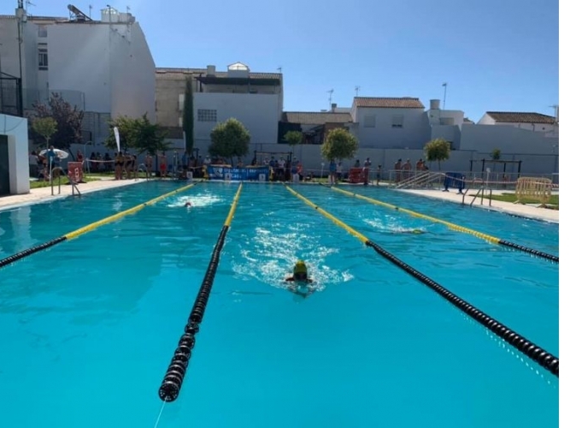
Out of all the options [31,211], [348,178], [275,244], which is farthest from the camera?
[348,178]

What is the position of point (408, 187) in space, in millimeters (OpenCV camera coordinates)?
(6706, -1411, 23487)

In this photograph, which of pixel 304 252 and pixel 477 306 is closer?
pixel 477 306

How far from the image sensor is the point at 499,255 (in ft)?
25.3

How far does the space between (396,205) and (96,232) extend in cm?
1007

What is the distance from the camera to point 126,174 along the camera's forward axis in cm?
2404

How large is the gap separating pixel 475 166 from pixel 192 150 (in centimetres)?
2145

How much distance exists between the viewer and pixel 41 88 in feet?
111

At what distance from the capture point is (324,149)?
2756 cm

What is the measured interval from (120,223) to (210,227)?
2087mm

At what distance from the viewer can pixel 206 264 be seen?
6.46 m

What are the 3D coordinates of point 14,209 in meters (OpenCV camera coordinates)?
(-6.87, -0.12, 10.78)

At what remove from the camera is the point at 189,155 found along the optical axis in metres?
33.2

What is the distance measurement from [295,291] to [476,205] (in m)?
11.4

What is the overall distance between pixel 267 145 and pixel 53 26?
1881 cm

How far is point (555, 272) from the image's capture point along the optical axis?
21.7 feet

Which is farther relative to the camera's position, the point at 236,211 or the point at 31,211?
the point at 236,211

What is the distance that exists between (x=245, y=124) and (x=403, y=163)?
43.4 ft

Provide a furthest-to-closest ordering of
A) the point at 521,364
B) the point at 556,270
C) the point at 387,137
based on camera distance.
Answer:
1. the point at 387,137
2. the point at 556,270
3. the point at 521,364

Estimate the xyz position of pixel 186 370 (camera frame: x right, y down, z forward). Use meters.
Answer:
(-0.77, 1.22, 3.36)

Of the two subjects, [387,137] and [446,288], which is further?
[387,137]

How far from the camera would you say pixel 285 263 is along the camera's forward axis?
21.9ft

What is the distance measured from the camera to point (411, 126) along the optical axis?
38637 mm
